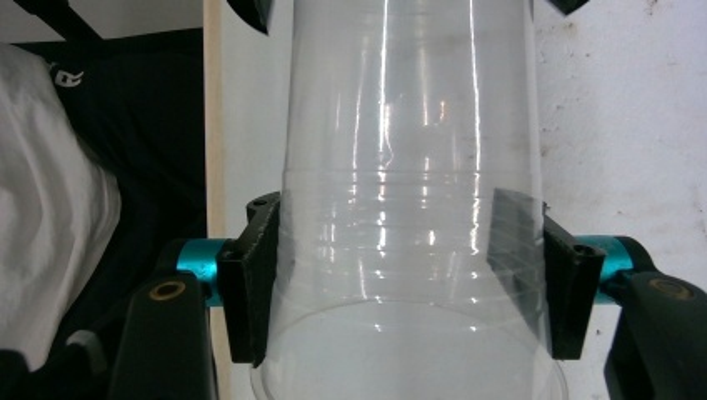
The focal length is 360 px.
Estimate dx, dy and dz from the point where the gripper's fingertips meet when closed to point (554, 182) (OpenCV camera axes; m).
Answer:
(0.103, -0.016, 0.088)

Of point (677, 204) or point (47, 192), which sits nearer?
point (677, 204)

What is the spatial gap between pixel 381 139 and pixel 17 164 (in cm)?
36.3

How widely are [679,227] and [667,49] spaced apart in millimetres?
102

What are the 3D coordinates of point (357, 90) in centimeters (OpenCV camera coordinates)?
(0.1, -2.2, 7.5)

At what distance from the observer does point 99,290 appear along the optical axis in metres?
0.331

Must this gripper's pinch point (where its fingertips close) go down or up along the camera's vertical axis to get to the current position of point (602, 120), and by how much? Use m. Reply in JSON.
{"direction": "up", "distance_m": 0.051}

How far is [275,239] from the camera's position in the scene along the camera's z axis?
77 millimetres

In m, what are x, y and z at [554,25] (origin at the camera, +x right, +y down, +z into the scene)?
(0.119, -0.103, 0.212)

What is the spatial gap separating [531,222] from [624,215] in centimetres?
17.1

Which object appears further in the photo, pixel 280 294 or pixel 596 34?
pixel 596 34

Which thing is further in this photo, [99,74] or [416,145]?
[99,74]

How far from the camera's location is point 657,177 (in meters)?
0.197

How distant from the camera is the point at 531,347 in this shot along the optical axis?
0.066 metres

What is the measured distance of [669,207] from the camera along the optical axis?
0.640 ft

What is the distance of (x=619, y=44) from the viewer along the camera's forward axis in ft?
0.684

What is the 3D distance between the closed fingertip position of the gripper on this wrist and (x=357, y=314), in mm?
46

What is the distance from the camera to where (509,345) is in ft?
0.218

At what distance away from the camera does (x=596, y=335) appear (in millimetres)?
189

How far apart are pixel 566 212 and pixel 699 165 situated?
0.077m

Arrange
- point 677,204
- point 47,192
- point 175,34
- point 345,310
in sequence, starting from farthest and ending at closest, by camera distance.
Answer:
point 175,34, point 47,192, point 677,204, point 345,310

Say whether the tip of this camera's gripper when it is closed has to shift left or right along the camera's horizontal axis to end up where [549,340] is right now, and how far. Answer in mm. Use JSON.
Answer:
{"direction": "right", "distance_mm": 27}

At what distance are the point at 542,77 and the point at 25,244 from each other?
0.404 m

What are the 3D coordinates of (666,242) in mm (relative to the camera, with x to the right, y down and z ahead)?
(168, 23, 193)

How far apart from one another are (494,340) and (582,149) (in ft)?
0.585

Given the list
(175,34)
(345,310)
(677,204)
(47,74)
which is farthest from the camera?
(175,34)

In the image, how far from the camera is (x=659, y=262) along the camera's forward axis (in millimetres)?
192
